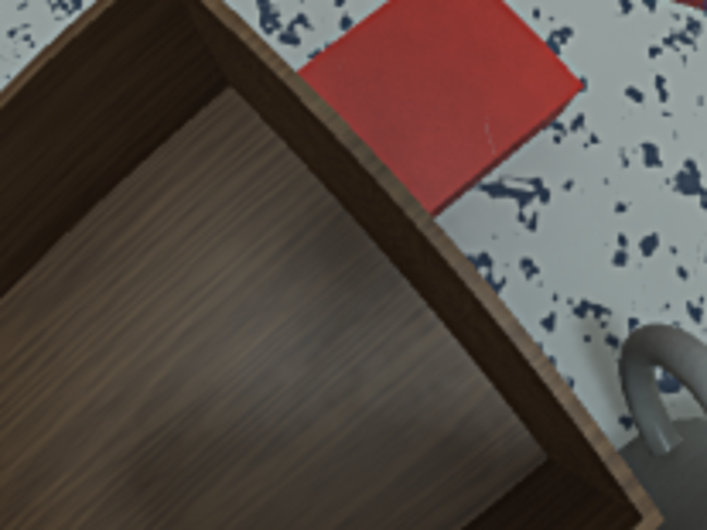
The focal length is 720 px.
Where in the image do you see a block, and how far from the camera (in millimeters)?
[442, 83], 191 millimeters

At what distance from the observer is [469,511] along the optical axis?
0.663 ft

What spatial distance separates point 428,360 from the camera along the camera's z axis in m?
0.207

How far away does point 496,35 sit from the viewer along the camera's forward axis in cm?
19.3

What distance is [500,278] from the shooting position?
213mm

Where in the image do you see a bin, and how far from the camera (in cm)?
(182,408), 20.7 cm

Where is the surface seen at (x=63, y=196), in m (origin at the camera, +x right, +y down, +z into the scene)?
(-0.081, -0.021, 0.192)

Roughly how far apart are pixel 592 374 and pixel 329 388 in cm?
8.0

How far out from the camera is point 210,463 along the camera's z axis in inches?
8.06

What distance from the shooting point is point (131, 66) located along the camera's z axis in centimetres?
16.6

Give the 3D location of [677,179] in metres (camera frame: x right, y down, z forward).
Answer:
(0.103, -0.030, 0.215)

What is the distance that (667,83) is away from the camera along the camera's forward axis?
0.219 m

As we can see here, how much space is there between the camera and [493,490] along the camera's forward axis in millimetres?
203
